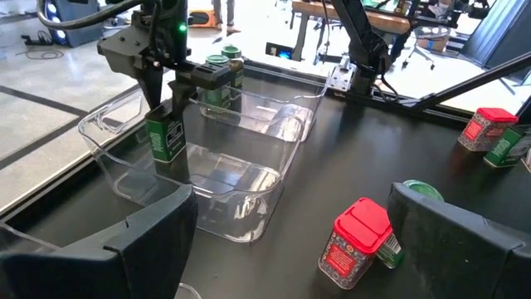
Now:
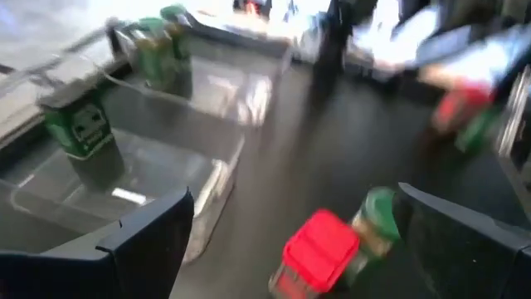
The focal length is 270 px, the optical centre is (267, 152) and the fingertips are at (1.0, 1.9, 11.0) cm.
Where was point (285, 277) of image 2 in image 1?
[335, 246]
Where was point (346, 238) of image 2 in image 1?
[385, 217]
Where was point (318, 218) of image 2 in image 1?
[361, 203]
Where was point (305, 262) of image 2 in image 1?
[353, 232]
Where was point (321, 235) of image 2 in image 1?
[364, 215]
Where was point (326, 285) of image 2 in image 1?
[371, 249]
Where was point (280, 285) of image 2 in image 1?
[330, 256]
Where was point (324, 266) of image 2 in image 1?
[369, 236]
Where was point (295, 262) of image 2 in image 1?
[345, 231]
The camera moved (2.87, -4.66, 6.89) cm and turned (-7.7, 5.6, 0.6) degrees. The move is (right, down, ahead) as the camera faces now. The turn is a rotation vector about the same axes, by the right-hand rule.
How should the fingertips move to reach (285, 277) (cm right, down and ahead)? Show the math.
Match in image 1: (335, 246)
Lens distortion: small
With the camera's turn undone = (335, 246) rotated by (7.7, -5.6, -0.6) degrees = (306, 205)
Parallax in y = 205 - 277 = -72 px
Pixels from centre = 205 - 152 = 53 px
Depth = (focal length * move down - pixels from centre * move ahead) / parallax = (270 * (-4.66) - 53 * 6.89) / (-72) = (-1258.2 - 365.17) / (-72) = -1623.37 / (-72) = 22.5 cm
Right of the camera = (x - centre x) * depth / focal length = (285 - 267) * 22.5 / 270 = 1.5 cm
Down from the camera = (y - centre y) * depth / focal length = (277 - 152) * 22.5 / 270 = 10.4 cm
From the fingertips = (right, down, depth) - fingertips = (1.5, 10.4, 22.5) - (1.0, 1.9, 11.0) = (0.5, 8.5, 11.5) cm
Would closing now pinch that exact spot? no
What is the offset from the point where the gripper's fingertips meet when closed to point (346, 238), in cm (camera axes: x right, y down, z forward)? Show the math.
Match in image 1: (385, 217)
Lens distortion: small
With the camera's turn undone = (385, 217) rotated by (7.7, -5.6, -0.6) degrees = (353, 177)
Parallax in y = 177 - 238 = -61 px
Pixels from centre = 177 - 152 = 25 px
Depth = (focal length * move down - pixels from centre * move ahead) / parallax = (270 * (-4.66) - 25 * 6.89) / (-61) = (-1258.2 - 172.25) / (-61) = -1430.45 / (-61) = 23.4 cm
Right of the camera = (x - centre x) * depth / focal length = (346 - 267) * 23.4 / 270 = 6.8 cm
Down from the camera = (y - centre y) * depth / focal length = (238 - 152) * 23.4 / 270 = 7.5 cm
From the fingertips = (right, down, depth) - fingertips = (6.8, 7.5, 23.4) - (1.0, 1.9, 11.0) = (5.8, 5.6, 12.4) cm
Would closing now pinch that exact spot? no
